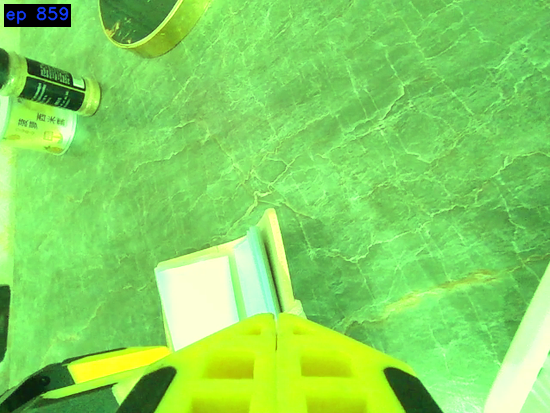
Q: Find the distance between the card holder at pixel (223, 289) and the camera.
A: Around 20.3 centimeters
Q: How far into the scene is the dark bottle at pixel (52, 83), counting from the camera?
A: Around 31.3 centimeters
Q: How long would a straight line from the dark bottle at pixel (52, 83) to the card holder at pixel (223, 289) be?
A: Around 26.5 centimeters
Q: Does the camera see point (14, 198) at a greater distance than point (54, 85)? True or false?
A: True
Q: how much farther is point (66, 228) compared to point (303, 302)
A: Around 18.7 centimeters
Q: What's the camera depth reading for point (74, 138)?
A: Around 38.2 centimeters
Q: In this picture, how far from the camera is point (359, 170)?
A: Around 17.9 centimeters
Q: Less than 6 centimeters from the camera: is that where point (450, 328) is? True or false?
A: False
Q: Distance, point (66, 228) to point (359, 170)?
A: Around 35.0 centimeters
